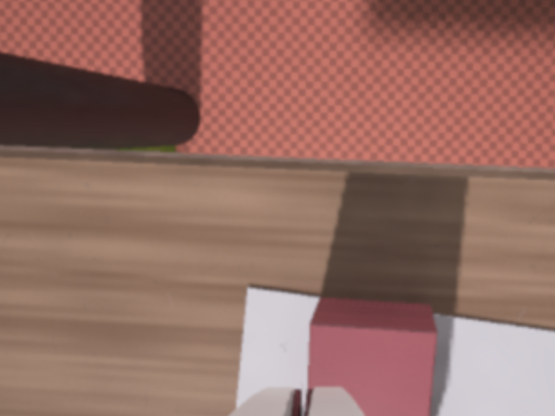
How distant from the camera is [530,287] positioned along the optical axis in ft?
0.529

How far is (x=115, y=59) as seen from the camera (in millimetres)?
1027

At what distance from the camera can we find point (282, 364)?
0.575ft

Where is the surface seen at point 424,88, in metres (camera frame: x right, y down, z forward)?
(0.230, -0.183, 0.949)

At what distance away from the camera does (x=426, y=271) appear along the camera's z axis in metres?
0.166

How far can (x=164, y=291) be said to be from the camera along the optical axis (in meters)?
0.179

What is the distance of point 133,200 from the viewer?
0.582 ft

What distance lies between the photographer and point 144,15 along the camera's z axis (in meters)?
1.011

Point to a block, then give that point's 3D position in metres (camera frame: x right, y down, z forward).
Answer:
[381, 373], at (0.026, 0.041, 0.145)

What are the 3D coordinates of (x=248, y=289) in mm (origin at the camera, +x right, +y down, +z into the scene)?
(-8, 24, 174)

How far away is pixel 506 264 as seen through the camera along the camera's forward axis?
0.162m
